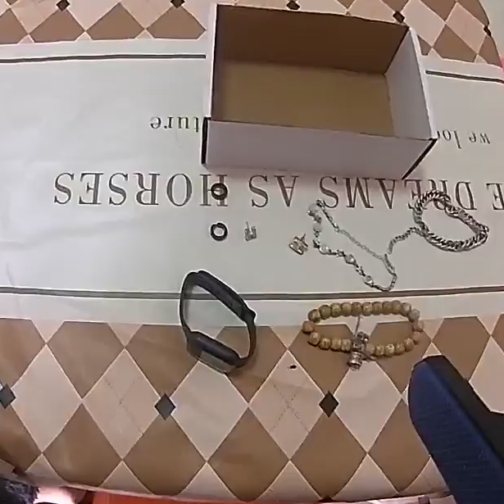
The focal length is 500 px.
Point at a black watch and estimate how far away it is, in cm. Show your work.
Pixel: (202, 345)
Edges: (213, 276), (222, 372)
Span in pixels = sqrt((222 - 213)^2 + (372 - 276)^2) = 96 px
Real span ≈ 7.2 cm
Depth = focal length * real span / span in pixels = 500 * 7.2 / 96 = 37.5 cm
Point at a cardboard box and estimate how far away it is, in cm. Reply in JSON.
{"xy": [306, 93], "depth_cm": 44.7}
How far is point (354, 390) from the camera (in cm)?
35.2
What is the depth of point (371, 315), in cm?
37.4
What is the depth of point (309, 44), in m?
0.43
